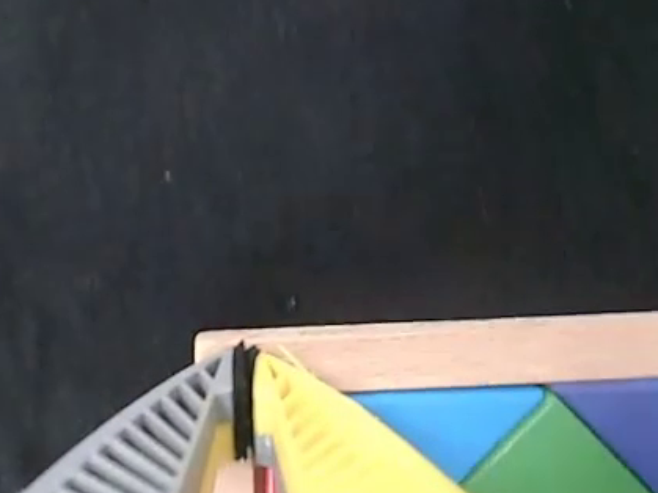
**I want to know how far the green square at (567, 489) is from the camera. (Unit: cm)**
12.5 cm

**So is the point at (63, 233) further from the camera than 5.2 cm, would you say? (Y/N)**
Y

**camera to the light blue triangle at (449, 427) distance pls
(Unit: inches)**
4.9 in

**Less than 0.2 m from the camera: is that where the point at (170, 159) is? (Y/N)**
Y

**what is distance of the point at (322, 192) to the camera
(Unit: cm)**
12.0 cm

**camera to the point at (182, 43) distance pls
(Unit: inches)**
4.5 in

